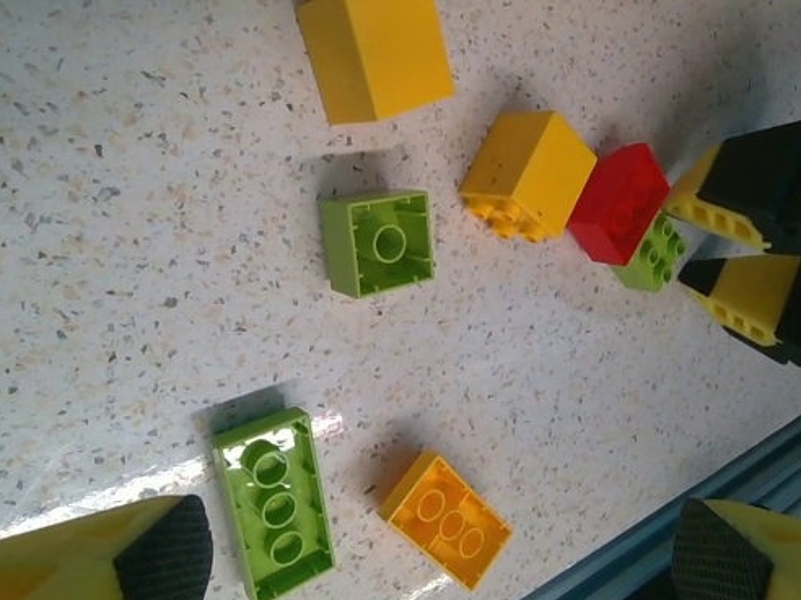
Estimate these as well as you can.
If the photo were cut vertically halfway between the small red studded plastic brick @ 625,189 and the green plate brick @ 264,457, would the green plate brick @ 264,457 be on the right or left piece?
A) right
B) left
B) left
If you trim the photo inward from its left edge, which gets cut off first, the green plate brick @ 264,457 or the small red studded plastic brick @ 625,189?
A) the green plate brick
B) the small red studded plastic brick
A) the green plate brick
Zoomed in at the bottom of this image and scrolling up, which of the green plate brick @ 264,457 or the small red studded plastic brick @ 625,189 comes into view first?
A) the small red studded plastic brick
B) the green plate brick
B) the green plate brick
